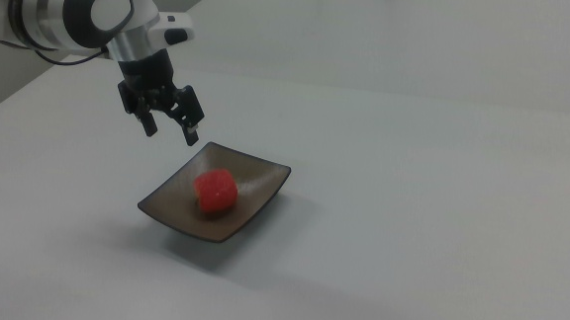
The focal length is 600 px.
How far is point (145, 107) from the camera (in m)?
0.972
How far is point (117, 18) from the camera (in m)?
0.778
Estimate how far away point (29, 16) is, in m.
0.760
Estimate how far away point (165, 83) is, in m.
0.906
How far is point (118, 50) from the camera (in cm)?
85.9
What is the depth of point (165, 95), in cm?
91.4
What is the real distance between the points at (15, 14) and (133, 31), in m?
0.153
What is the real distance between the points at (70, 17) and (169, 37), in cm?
16.7
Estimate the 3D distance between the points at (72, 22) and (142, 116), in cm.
27.8
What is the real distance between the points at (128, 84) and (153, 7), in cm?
12.6
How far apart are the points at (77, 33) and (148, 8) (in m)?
0.136
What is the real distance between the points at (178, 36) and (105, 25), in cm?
13.3
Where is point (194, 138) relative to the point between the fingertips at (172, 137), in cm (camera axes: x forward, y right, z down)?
-4.1, 4.1, 0.0
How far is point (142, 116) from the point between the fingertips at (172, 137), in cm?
6.1
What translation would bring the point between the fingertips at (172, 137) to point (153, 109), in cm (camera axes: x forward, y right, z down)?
-3.7, -2.4, -4.7
